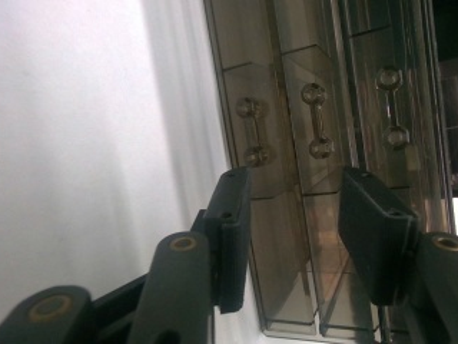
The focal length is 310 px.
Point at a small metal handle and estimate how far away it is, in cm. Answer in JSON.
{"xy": [314, 93], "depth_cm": 15.0}
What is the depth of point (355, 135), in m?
0.145
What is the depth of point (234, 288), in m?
0.074
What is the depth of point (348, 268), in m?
0.156
